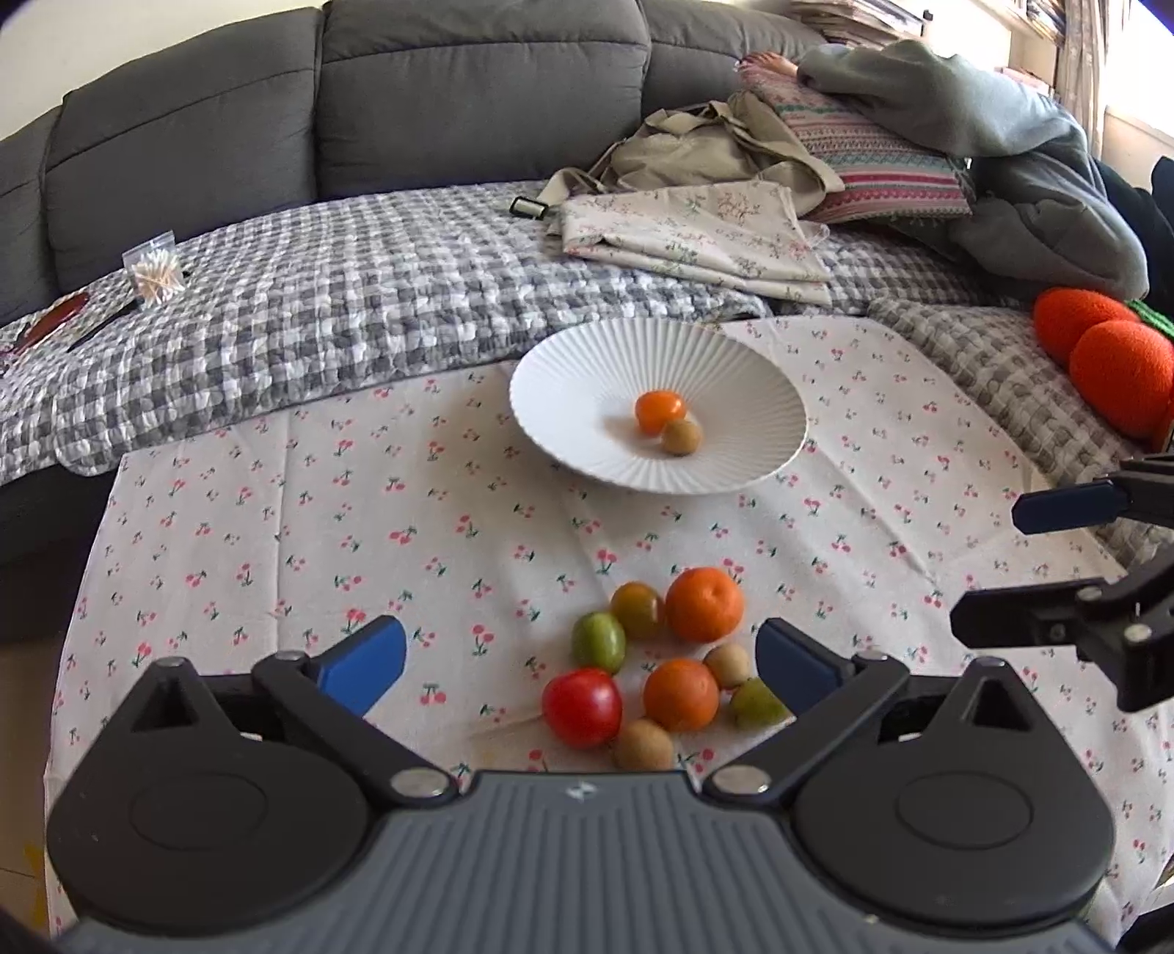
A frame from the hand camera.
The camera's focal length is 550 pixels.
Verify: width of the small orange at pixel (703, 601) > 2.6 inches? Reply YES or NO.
NO
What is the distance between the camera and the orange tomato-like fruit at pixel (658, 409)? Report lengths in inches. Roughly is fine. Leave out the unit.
15
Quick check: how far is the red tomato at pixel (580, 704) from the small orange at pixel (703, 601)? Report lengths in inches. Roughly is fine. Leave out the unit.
3
